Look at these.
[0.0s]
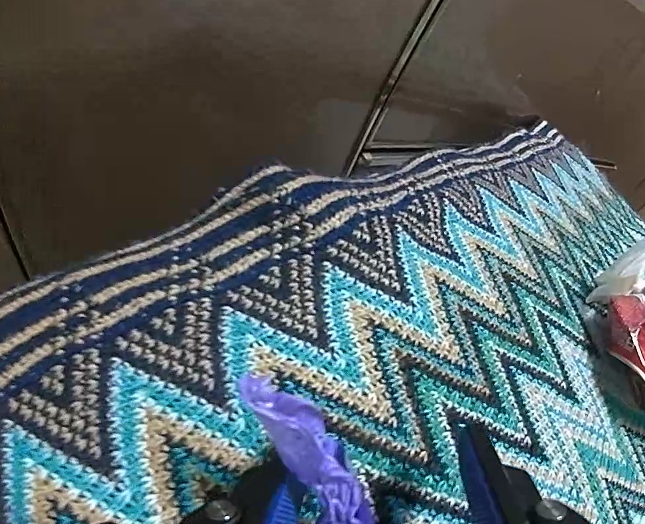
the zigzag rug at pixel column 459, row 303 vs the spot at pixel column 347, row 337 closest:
spot at pixel column 347, row 337
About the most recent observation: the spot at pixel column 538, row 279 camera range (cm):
21
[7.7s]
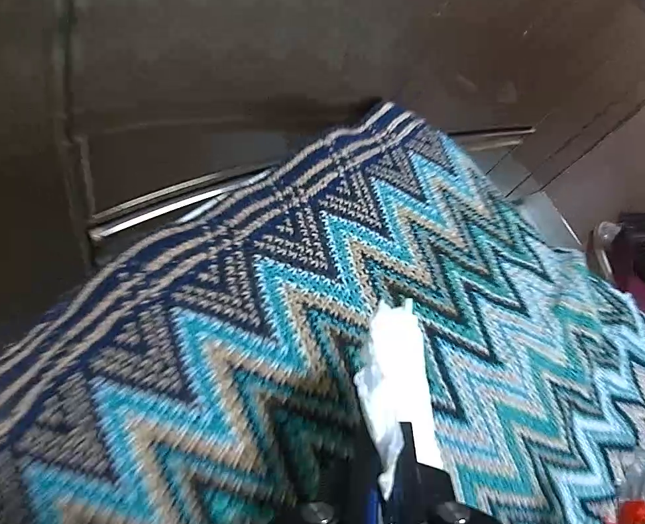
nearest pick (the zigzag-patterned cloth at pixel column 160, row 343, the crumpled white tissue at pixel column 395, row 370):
crumpled white tissue
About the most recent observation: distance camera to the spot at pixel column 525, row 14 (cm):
25
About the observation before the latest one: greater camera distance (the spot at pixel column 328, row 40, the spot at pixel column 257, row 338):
spot at pixel column 328, row 40
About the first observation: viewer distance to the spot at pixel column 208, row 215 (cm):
17
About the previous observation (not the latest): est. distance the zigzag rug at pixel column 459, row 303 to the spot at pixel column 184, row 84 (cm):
19
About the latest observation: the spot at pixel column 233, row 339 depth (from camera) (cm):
17
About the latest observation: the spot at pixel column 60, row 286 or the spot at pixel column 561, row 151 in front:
spot at pixel column 60, row 286
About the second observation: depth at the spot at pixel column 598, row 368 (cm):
23
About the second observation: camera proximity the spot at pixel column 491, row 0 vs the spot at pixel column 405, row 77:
spot at pixel column 491, row 0
